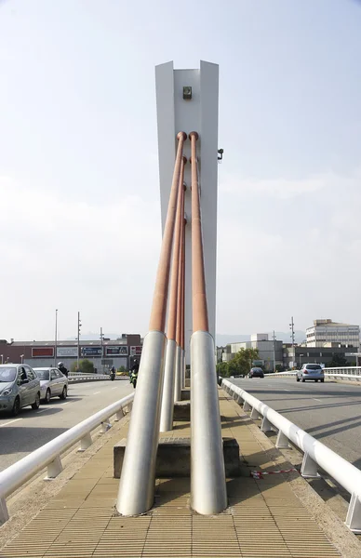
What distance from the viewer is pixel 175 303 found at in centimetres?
1488

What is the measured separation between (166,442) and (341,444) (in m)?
4.95

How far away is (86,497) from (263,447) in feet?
12.3

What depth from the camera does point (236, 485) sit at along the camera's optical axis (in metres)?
6.32

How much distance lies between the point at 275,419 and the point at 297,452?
0.68m

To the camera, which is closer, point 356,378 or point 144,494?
point 144,494

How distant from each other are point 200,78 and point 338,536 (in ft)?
77.1

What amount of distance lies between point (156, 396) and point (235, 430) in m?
4.98

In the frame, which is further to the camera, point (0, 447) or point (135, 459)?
point (0, 447)

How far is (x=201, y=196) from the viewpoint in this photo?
2670 cm

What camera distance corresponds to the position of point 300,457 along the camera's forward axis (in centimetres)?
900

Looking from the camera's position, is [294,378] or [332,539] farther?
[294,378]

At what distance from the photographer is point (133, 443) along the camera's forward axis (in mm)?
5988

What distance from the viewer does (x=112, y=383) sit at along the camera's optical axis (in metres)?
40.9

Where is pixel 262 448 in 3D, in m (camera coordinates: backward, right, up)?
(-8.73, 1.33, -2.74)

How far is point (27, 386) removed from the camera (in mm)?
17078

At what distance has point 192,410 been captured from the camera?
652cm

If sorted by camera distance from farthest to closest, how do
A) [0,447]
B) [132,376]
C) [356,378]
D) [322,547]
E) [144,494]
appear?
1. [356,378]
2. [132,376]
3. [0,447]
4. [144,494]
5. [322,547]

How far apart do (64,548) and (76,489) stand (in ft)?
6.33

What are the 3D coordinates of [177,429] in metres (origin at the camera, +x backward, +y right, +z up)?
(-10.52, -0.06, -2.92)

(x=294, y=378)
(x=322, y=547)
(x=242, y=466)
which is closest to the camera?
(x=322, y=547)

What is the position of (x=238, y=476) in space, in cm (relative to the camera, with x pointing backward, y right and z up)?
(-679, 73, -248)

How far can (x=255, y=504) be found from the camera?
5531 millimetres
